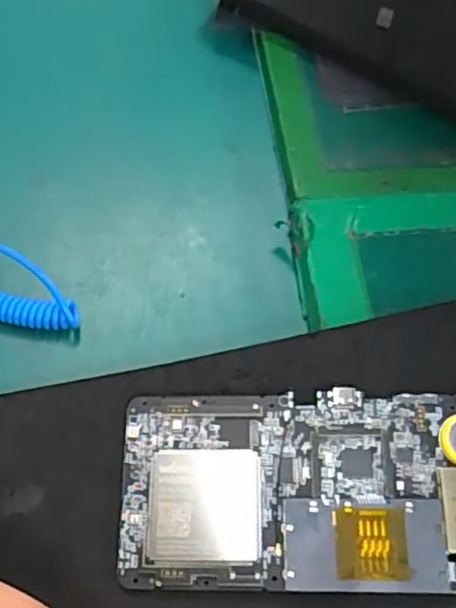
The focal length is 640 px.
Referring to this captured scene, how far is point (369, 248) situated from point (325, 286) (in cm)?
2.9

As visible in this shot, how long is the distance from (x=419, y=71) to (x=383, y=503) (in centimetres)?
22.0

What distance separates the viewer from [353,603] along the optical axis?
22.3 centimetres

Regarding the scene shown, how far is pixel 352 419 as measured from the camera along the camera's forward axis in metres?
0.24

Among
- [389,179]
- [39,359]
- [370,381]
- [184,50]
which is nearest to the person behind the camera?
[370,381]

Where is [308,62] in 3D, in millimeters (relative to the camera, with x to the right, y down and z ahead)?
(41, -123, 342)

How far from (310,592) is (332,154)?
0.20 m

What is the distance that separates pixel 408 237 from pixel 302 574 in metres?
0.16

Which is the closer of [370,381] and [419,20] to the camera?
[370,381]

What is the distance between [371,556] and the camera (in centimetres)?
22.1

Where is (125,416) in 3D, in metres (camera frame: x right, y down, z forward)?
(-0.041, 0.046, 0.251)

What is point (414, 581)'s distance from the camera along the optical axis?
21.7cm

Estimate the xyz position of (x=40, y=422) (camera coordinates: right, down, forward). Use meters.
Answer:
(-0.076, 0.049, 0.252)

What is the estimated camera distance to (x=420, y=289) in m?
0.29

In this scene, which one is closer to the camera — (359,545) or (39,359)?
(359,545)

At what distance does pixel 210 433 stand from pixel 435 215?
0.15 metres

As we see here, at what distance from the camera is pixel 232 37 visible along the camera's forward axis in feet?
1.19

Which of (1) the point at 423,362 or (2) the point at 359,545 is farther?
(1) the point at 423,362

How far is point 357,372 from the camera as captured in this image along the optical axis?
253 millimetres

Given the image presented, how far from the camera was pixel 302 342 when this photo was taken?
0.27 meters

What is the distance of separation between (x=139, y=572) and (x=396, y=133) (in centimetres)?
23.8

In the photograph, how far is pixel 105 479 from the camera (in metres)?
0.24

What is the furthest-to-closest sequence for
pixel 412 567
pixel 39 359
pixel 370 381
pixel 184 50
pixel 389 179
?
pixel 184 50
pixel 389 179
pixel 39 359
pixel 370 381
pixel 412 567
